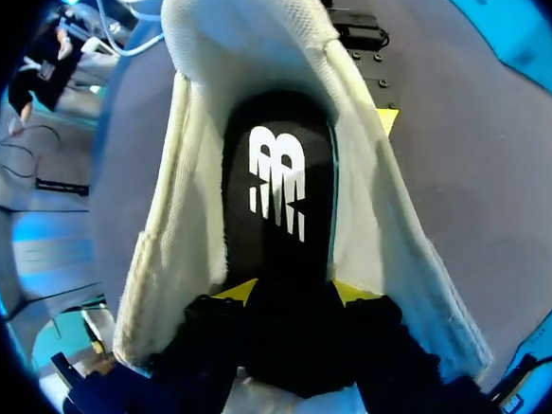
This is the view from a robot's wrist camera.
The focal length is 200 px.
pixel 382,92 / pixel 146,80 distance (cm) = 28.0
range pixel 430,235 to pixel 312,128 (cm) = 11.0
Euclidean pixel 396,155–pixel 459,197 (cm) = 6.3
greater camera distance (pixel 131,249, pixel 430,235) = pixel 131,249
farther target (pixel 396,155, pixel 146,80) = pixel 146,80
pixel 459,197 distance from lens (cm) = 10.2
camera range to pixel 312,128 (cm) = 9.3
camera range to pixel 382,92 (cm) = 8.2
